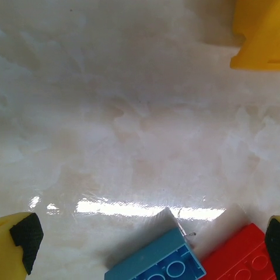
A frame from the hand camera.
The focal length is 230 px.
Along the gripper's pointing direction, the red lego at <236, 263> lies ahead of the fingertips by 0.04 m.
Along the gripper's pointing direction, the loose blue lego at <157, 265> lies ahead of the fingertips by 0.03 m.
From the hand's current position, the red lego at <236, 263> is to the right.
